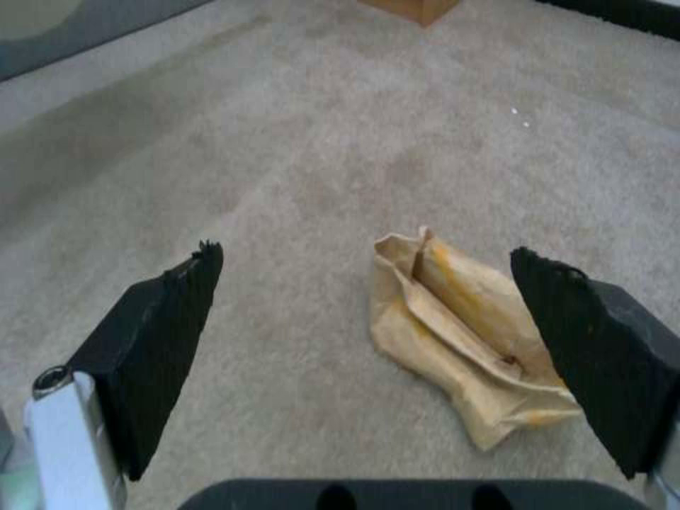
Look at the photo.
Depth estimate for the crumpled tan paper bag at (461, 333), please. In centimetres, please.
29.2
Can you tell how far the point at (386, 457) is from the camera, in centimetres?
27.2
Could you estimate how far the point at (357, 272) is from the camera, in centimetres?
37.4
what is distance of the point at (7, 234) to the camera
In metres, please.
0.388
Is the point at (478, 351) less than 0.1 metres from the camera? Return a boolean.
False
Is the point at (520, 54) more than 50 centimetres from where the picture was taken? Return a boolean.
True
